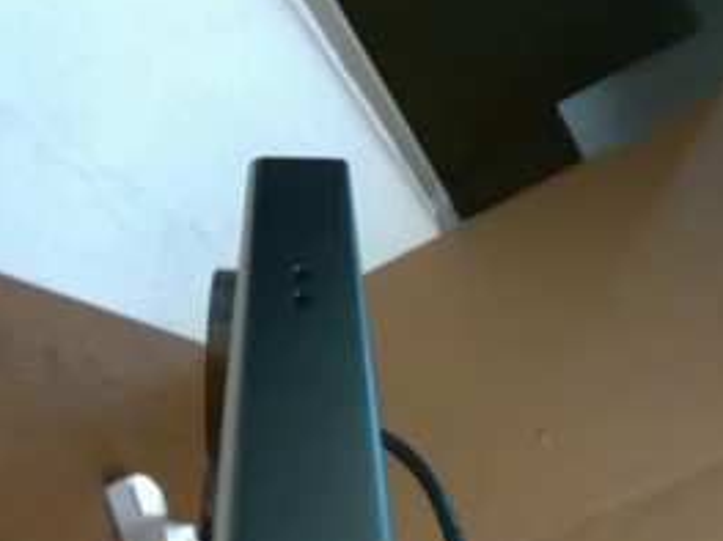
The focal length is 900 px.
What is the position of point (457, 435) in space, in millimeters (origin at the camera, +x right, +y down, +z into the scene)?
(123, 215, 1156)

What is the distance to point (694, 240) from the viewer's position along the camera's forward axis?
1.128 meters

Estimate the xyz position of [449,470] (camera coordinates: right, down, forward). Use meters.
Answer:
(0.112, 0.260, 1.150)

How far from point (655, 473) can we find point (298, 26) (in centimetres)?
71.1

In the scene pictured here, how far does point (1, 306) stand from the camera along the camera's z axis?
78.8cm

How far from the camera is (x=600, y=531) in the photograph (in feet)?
3.556

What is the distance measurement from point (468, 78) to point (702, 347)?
435 mm

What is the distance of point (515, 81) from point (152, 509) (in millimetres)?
615

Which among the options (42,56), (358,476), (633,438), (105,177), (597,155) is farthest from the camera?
(597,155)

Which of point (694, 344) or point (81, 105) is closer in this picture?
point (81, 105)

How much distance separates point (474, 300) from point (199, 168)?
50.5cm

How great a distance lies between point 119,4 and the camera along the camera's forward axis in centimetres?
57.0

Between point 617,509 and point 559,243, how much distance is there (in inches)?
13.44

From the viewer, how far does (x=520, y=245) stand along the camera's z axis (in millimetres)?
1189

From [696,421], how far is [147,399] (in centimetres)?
64.8

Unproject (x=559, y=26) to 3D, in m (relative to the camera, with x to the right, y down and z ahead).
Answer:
(0.208, -0.258, 0.980)

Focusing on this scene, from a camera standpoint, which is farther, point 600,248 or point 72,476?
point 600,248

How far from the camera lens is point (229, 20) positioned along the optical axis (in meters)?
0.633

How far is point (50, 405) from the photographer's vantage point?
78.4cm

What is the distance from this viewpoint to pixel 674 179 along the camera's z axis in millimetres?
1154

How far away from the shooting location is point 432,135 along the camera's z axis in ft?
3.452

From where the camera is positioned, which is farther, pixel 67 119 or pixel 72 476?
pixel 72 476

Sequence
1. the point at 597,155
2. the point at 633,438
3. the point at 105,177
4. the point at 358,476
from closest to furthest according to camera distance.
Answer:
1. the point at 358,476
2. the point at 105,177
3. the point at 633,438
4. the point at 597,155
